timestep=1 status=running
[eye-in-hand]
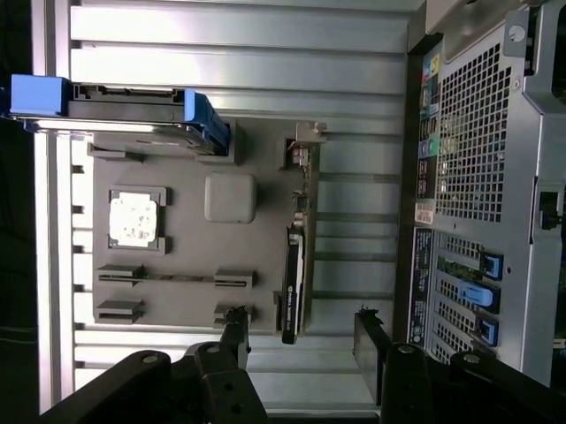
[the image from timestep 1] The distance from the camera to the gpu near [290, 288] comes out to 10.6 inches.
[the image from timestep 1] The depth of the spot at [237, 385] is 3.3 inches.
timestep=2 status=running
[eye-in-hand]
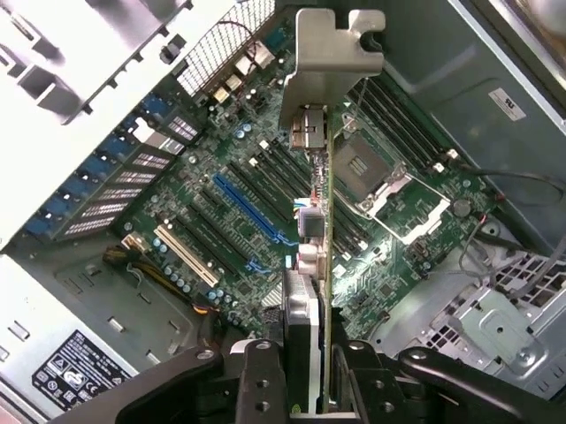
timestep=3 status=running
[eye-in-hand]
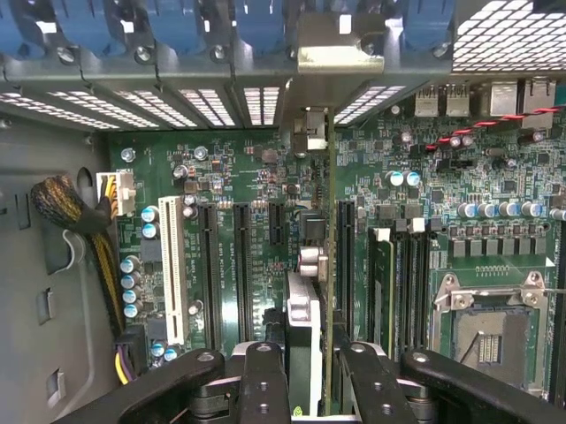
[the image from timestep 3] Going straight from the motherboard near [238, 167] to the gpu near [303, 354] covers 4.7 inches.
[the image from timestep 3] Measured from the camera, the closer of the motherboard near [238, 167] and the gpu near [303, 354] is the gpu.
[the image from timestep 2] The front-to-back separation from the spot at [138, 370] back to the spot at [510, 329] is 3.0 inches.
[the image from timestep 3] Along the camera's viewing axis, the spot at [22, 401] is 5.3 inches out.
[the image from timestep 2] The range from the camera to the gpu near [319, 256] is 5.5 inches.
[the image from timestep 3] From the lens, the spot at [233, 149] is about 8.0 inches away.
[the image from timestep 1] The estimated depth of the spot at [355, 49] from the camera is 13.2 inches.
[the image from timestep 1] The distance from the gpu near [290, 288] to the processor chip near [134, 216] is 6.4 inches.
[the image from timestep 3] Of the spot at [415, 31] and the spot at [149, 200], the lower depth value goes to the spot at [415, 31].
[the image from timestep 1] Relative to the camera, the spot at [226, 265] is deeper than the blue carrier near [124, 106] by 6.2 inches.
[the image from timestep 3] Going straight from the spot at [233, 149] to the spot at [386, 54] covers 4.8 inches.
